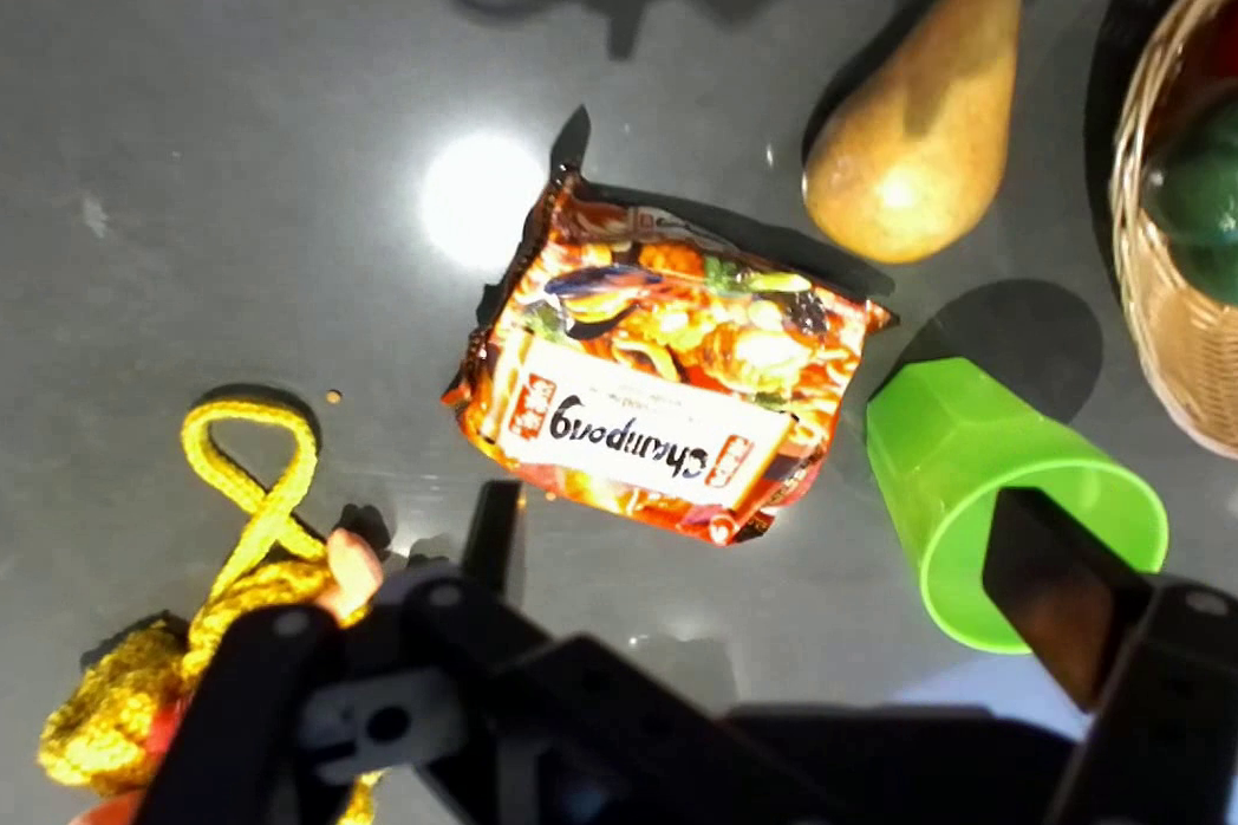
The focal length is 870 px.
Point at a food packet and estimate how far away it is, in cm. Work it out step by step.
Location: (665, 356)
Edges: (501, 303), (827, 449)
Span in pixels = √((827 − 501)² + (449 − 303)²) = 357 px
True span ≈ 15.5 cm
Distance = focal length × true span ÷ span in pixels = 870 × 15.5 ÷ 357 = 37.8 cm
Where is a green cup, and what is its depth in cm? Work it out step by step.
Location: (964, 441)
Edges: (903, 548), (1082, 437)
Span in pixels = √((1082 − 903)² + (548 − 437)²) = 211 px
True span ≈ 7.4 cm
Distance = focal length × true span ÷ span in pixels = 870 × 7.4 ÷ 211 = 30.5 cm
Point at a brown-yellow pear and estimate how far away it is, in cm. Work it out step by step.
Location: (912, 143)
Edges: (829, 118), (1008, 137)
Span in pixels = √((1008 − 829)² + (137 − 118)²) = 180 px
True span ≈ 6.2 cm
Distance = focal length × true span ÷ span in pixels = 870 × 6.2 ÷ 180 = 30.0 cm
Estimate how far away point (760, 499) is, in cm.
39.7
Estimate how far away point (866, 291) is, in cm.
38.5
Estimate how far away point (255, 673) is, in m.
0.097
